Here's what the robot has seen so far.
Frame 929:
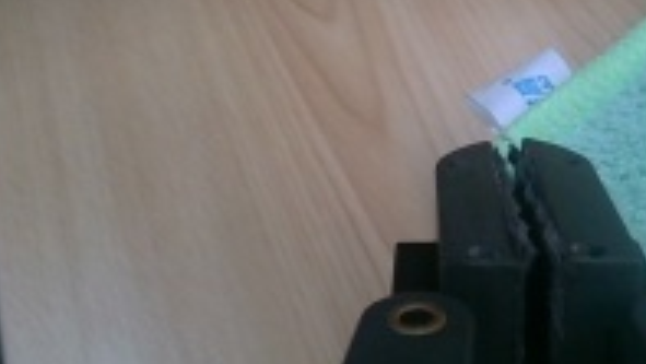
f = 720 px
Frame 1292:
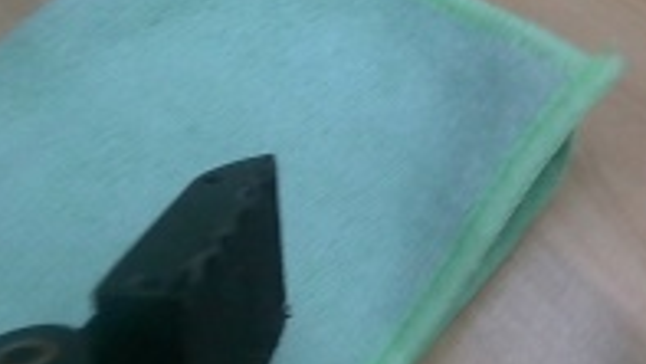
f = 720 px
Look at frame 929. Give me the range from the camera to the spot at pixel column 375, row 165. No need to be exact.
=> 18 centimeters or so.
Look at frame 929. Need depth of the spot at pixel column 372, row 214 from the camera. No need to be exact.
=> I'd estimate 17 centimeters.
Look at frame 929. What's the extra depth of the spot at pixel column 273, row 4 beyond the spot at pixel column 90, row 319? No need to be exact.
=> Depth difference is 3 centimeters.
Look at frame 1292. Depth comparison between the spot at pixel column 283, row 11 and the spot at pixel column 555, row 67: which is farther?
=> The spot at pixel column 283, row 11 is deeper.
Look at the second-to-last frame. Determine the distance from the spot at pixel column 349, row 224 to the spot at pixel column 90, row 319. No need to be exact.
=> About 6 centimeters, straight-line.
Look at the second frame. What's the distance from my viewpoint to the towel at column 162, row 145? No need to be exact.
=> Roughly 16 centimeters.
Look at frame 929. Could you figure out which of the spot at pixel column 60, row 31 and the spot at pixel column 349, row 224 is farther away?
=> The spot at pixel column 60, row 31 is further.
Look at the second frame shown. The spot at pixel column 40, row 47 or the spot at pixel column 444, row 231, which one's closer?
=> I'd say the spot at pixel column 444, row 231.
